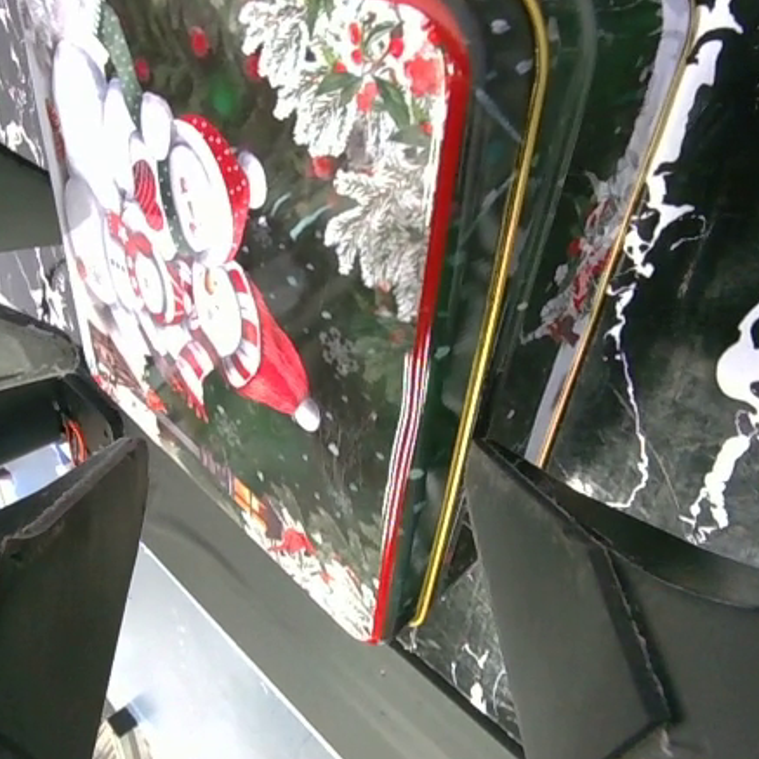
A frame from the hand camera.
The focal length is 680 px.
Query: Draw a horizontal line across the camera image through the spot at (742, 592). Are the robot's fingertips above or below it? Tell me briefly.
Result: The robot's fingertips appear above the spot at (742, 592) in the camera image.
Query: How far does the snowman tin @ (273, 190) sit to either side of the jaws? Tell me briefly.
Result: Close to 0.6 cm left.
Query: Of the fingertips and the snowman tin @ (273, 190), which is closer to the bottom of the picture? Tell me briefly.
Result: The fingertips are nearer the bottom of the picture than the snowman tin @ (273, 190).
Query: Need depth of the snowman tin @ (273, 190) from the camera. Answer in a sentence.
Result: The camera is 13.5 cm from the snowman tin @ (273, 190).
